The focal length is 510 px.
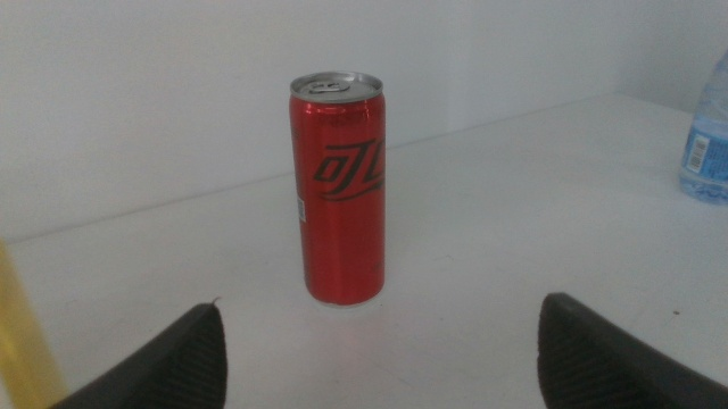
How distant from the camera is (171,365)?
0.292ft

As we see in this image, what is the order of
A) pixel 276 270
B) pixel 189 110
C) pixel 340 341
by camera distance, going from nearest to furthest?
1. pixel 340 341
2. pixel 276 270
3. pixel 189 110

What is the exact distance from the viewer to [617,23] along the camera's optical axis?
2.229ft

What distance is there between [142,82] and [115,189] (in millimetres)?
103

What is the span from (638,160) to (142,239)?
0.491 metres

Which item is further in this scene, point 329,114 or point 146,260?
point 146,260

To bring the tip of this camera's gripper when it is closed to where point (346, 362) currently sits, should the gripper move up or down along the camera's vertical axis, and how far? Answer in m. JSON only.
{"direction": "down", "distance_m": 0.066}

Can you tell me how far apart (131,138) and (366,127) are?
278 millimetres

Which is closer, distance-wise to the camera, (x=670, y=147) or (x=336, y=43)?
(x=336, y=43)

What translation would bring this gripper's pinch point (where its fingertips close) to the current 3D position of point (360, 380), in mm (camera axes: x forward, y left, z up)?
(180, 9, -72)

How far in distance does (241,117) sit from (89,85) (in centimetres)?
13.0

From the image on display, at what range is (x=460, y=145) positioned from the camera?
0.590 m

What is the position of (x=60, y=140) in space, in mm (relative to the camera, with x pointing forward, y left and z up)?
(434, 259, 56)

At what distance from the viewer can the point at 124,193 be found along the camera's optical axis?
480 millimetres

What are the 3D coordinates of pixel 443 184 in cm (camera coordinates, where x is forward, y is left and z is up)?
(50.9, -7.3, 2.2)

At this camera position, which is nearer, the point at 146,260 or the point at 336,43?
the point at 146,260

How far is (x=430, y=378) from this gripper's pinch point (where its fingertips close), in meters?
0.195

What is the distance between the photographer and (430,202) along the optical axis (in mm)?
478

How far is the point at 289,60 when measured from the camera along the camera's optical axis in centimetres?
49.5

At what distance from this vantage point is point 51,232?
46.1 centimetres

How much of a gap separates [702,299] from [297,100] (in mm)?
297

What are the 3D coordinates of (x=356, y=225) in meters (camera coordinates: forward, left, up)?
(0.310, 0.008, -0.011)

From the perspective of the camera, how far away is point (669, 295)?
0.352 metres

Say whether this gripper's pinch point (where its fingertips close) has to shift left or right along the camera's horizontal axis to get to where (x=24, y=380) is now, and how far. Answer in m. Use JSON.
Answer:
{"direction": "left", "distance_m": 0.125}

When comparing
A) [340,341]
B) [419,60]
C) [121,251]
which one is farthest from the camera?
[419,60]

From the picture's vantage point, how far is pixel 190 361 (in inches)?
3.81

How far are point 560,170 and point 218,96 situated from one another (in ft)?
1.127
